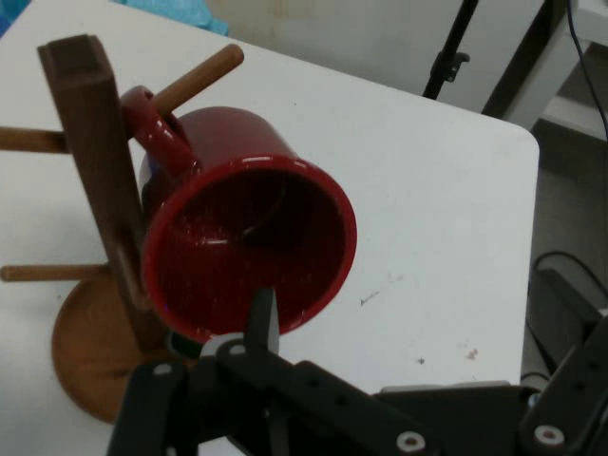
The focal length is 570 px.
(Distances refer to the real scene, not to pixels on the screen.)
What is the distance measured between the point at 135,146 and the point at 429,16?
69.2 centimetres

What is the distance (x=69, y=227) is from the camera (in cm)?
50.7

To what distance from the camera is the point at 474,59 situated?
1083mm

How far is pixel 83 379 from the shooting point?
1.412 feet

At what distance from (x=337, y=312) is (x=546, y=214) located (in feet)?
3.328

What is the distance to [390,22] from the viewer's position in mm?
1070

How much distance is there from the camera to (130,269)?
10.51 inches

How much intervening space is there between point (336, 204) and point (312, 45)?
0.967 m

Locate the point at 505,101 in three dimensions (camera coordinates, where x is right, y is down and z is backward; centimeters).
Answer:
(48.8, -30.6, -140.3)

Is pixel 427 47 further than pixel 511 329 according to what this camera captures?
Yes

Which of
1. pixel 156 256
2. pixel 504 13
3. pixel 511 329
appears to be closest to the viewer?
pixel 156 256

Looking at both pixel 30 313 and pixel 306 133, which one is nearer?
pixel 30 313

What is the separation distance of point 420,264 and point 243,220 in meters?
0.254

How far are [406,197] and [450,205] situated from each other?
4.6 centimetres

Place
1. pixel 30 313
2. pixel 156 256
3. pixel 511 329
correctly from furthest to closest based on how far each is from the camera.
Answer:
pixel 511 329, pixel 30 313, pixel 156 256

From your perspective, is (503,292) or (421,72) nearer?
(503,292)

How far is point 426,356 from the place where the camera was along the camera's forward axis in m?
0.495

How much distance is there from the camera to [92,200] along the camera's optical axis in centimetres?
26.3

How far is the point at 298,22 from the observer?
111.7cm

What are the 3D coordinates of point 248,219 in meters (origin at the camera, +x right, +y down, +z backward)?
(-0.033, -0.004, -0.336)

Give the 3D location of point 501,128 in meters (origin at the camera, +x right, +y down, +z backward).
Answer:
(0.221, -0.111, -0.650)

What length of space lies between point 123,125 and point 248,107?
400mm

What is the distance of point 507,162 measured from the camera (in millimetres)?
622
